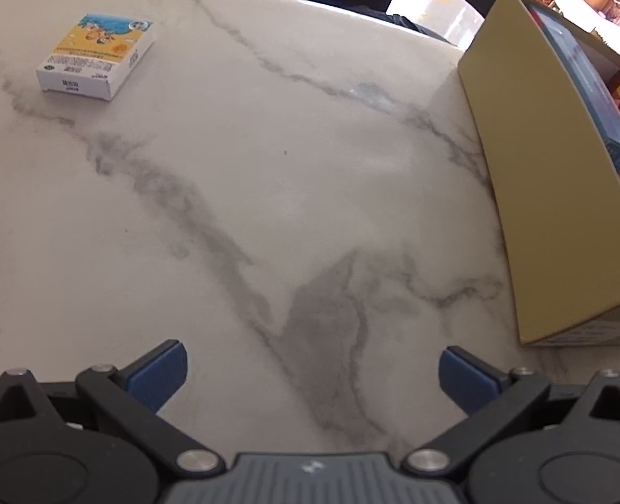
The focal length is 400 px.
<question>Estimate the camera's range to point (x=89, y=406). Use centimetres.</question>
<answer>7.8cm</answer>
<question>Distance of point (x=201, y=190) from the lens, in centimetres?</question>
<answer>23.2cm</answer>
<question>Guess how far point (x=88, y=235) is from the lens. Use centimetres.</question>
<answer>20.2cm</answer>
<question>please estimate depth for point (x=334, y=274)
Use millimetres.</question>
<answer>230mm</answer>
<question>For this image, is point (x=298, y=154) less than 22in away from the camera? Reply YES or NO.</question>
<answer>YES</answer>
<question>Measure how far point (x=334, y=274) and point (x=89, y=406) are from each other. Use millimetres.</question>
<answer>168mm</answer>
